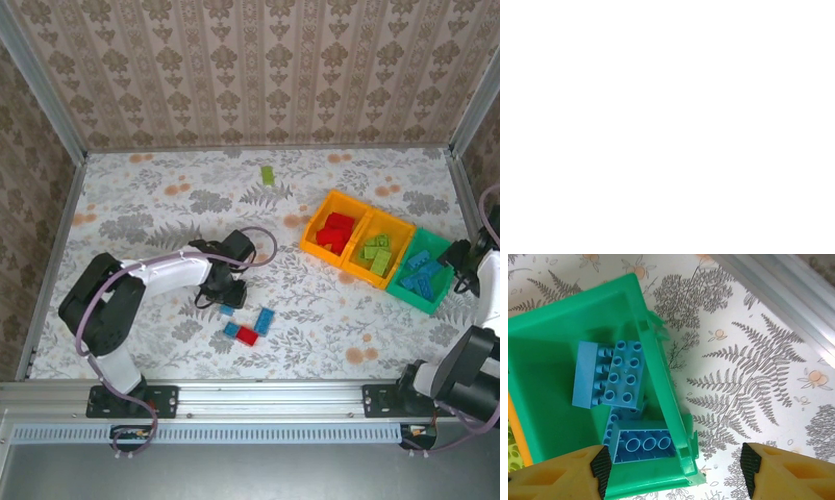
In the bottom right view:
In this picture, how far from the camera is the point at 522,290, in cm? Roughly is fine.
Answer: About 22 cm from the camera.
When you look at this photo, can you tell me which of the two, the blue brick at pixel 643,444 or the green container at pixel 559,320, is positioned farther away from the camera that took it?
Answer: The blue brick sits farther back.
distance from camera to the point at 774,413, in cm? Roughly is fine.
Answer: Looks like 20 cm.
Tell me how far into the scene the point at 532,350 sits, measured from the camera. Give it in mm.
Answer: The depth is 167 mm.
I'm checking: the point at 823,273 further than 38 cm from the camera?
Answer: No.
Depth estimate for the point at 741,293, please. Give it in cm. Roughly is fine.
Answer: The point at 741,293 sits about 19 cm away.
